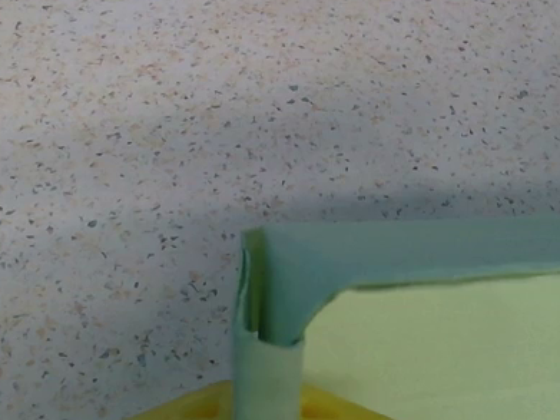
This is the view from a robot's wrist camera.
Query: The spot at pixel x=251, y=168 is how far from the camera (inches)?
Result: 9.0 inches
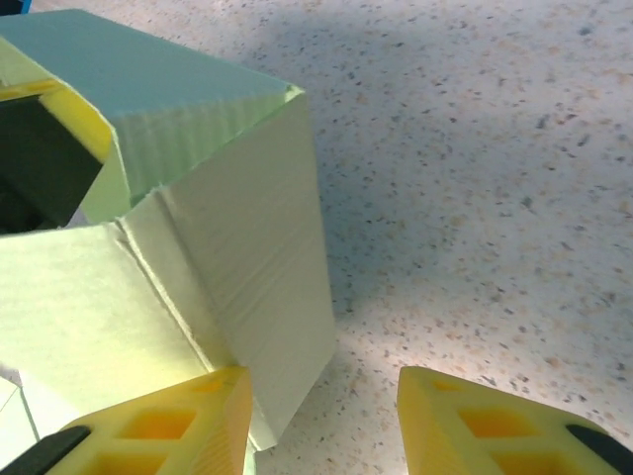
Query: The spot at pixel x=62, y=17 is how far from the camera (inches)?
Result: 6.0 inches
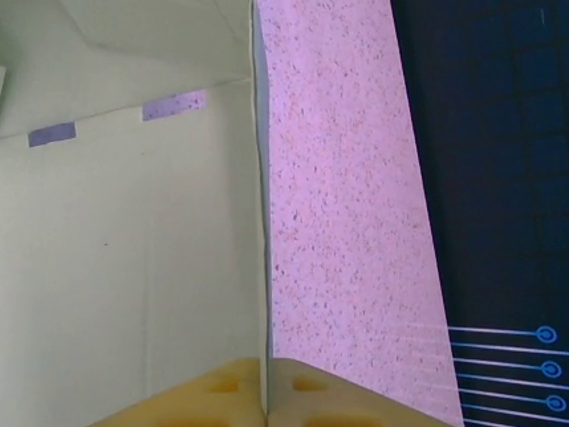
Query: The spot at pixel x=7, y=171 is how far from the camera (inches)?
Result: 6.7 inches
